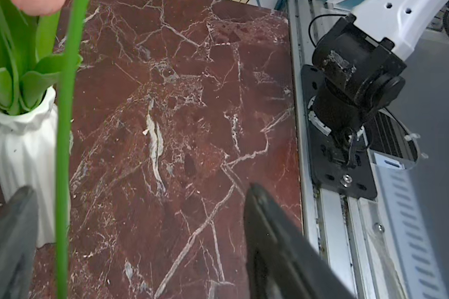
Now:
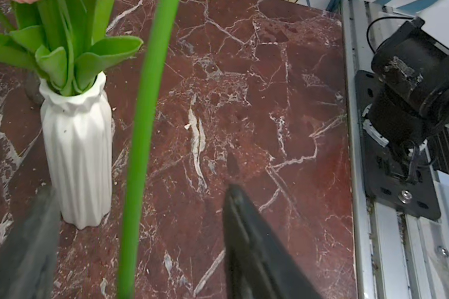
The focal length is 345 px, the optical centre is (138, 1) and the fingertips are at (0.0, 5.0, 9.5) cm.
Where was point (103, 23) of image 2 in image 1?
[48, 39]
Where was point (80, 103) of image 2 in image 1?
[29, 121]
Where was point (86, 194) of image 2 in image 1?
[42, 211]
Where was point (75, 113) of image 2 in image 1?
[24, 132]
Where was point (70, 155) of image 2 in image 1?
[22, 174]
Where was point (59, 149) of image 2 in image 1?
[10, 170]
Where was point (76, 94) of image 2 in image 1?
[24, 113]
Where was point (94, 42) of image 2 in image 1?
[39, 59]
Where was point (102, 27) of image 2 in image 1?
[49, 43]
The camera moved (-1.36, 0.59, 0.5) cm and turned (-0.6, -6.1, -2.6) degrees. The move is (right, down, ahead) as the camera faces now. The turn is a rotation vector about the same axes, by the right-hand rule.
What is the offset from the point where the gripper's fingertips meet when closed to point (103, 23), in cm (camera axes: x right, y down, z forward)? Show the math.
Same point in image 1: (48, 39)
Lens distortion: small
Without the rotation = (48, 39) rotated by (0.6, 6.1, 2.6) degrees = (85, 31)
Parallax in x = 85 - 103 = -18 px
Pixels from centre = 85 - 138 = -53 px
Depth = (focal length × move right - pixels from centre × move ahead) / parallax = (345 × (-1.36) - (-53) × 0.5) / (-18) = (-469.2 - (-26.5)) / (-18) = -442.7 / (-18) = 24.6 cm
Right of the camera = (x - centre x) × depth / focal length = (103 - 138) × 24.6 / 345 = -2.5 cm
Down from the camera = (y - centre y) × depth / focal length = (23 - 1) × 24.6 / 345 = 1.6 cm
Offset = (right, down, depth) - fingertips = (-2.5, 1.6, 24.6) - (0.0, 5.0, 9.5) = (-2.5, -3.4, 15.1) cm
Between the fingers? no
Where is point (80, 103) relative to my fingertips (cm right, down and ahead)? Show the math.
Same point in image 1: (29, 121)
Lens distortion: small
Without the rotation = (29, 121) rotated by (0.6, 6.1, 2.6) degrees = (63, 110)
Parallax in x = 63 - 80 = -17 px
Pixels from centre = 63 - 138 = -75 px
Depth = (focal length × move right - pixels from centre × move ahead) / parallax = (345 × (-1.36) - (-75) × 0.5) / (-17) = (-469.2 - (-37.5)) / (-17) = -431.7 / (-17) = 25.4 cm
Right of the camera ≈ -4.3 cm
Down from the camera ≈ 7.0 cm
Offset = (right, down, depth) - fingertips = (-4.3, 7.0, 25.4) - (0.0, 5.0, 9.5) = (-4.3, 2.0, 15.9) cm
Between the fingers? no
